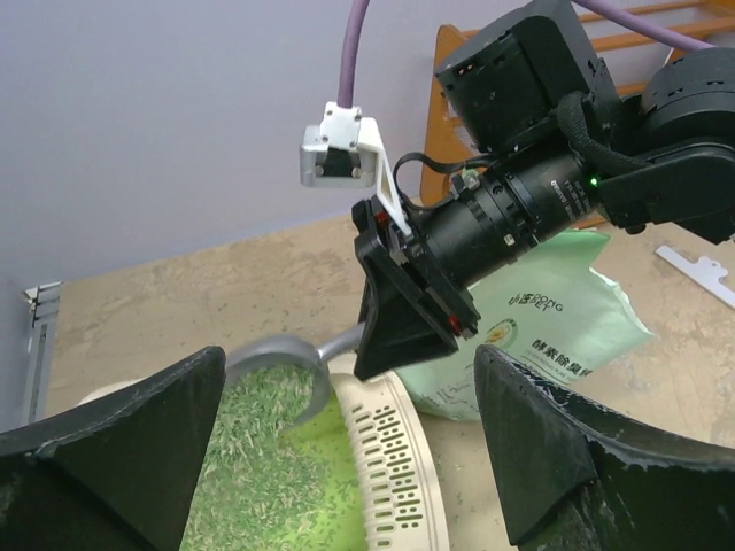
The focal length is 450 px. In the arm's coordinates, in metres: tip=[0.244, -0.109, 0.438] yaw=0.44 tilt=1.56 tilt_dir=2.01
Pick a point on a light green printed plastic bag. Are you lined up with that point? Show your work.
Light green printed plastic bag: at (563, 318)
Spot straight below the gripper: below the picture
Offset right in the picture ~ 0.190 m
Offset up in the picture ~ 0.174 m
Picture right, in the arm's axes = (cos(yaw), sin(yaw)) = (cos(0.44), sin(0.44)) = (0.905, 0.426)
Picture up, in the arm's axes = (-sin(yaw), cos(yaw)) = (-0.426, 0.905)
Move = offset right * picture right + offset up * picture up = 0.190 * (0.905, 0.426) + 0.174 * (-0.426, 0.905) = (0.098, 0.238) m
Goal = tip + move = (0.244, -0.109) + (0.098, 0.238) = (0.342, 0.129) m
Length of the move = sqrt(0.098**2 + 0.238**2) = 0.257 m
Lined up (within 0.02 m)? 0.257 >= 0.02, so no
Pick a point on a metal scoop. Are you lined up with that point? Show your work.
Metal scoop: at (273, 350)
Spot straight below the gripper: below the picture
Offset right in the picture ~ -0.064 m
Offset up in the picture ~ 0.094 m
Picture right, in the arm's axes = (cos(yaw), sin(yaw)) = (cos(0.44), sin(0.44)) = (0.905, 0.426)
Picture up, in the arm's axes = (-sin(yaw), cos(yaw)) = (-0.426, 0.905)
Move = offset right * picture right + offset up * picture up = -0.064 * (0.905, 0.426) + 0.094 * (-0.426, 0.905) = (-0.098, 0.058) m
Goal = tip + move = (0.244, -0.109) + (-0.098, 0.058) = (0.146, -0.051) m
Length of the move = sqrt((-0.098)**2 + 0.058**2) = 0.114 m
Lined up (within 0.02 m)? 0.114 >= 0.02, so no
